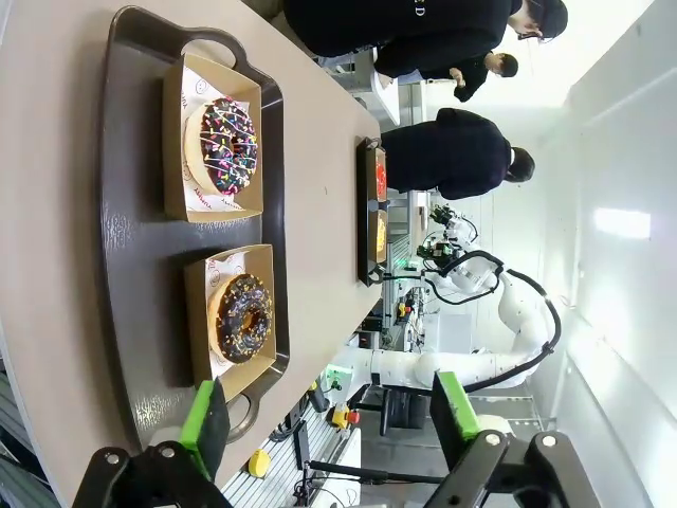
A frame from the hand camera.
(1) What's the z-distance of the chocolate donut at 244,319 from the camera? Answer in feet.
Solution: I'd say 1.3 feet.
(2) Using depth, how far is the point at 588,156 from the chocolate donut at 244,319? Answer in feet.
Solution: The distance is about 13.3 feet.
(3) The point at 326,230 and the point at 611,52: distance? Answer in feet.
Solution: approx 11.3 feet
